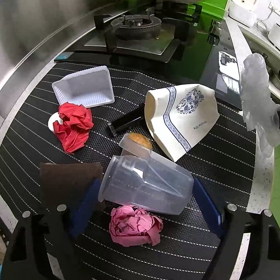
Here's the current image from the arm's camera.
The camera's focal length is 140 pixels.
The picture puts the spot at pixel (165,123) at a depth of 165mm.
The striped mat at (224,171) is at a depth of 149mm.
The depth of the spot at pixel (217,150) is 161mm.
The distance between the lens and the spot at pixel (190,190) is 104mm.
The spot at pixel (97,122) is at a depth of 176mm.
In this image, the depth of the spot at pixel (163,75) is roughly 206mm.
The estimated depth of the spot at pixel (212,65) from the camera is 219mm.
From where the picture was taken, the spot at pixel (87,148) is about 164mm away.
